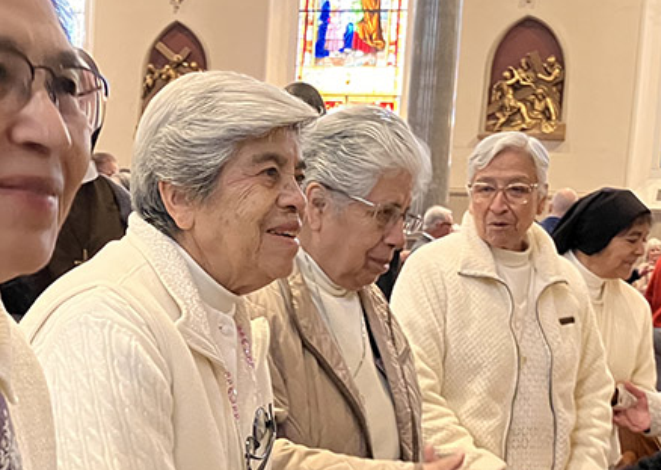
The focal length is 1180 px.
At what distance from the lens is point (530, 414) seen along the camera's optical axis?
371cm

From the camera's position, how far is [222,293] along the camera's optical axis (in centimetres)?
219

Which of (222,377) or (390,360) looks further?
(390,360)

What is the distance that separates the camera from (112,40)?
1488cm

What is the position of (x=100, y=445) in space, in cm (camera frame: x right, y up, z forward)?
(-35, -32, 175)

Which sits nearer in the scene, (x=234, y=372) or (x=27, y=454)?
(x=27, y=454)

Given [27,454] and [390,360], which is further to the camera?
[390,360]

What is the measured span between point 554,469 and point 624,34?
10133 millimetres

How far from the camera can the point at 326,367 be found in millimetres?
2692

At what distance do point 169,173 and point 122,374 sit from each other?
0.54m

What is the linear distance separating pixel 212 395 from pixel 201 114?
58cm

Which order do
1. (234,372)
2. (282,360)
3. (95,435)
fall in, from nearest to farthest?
(95,435) → (234,372) → (282,360)

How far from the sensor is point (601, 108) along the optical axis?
1324cm

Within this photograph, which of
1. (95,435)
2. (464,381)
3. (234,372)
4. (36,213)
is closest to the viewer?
(36,213)

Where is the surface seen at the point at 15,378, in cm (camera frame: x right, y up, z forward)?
(-37, -17, 137)

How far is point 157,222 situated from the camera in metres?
2.25

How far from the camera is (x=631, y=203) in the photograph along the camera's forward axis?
4.64 meters

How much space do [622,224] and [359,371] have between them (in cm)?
201

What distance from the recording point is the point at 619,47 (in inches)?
517

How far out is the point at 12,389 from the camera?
1334 millimetres

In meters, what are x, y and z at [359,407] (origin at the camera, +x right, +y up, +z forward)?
(0.07, -0.40, 2.72)

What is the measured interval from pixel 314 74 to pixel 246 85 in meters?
12.0

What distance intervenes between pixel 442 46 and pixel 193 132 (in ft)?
28.5
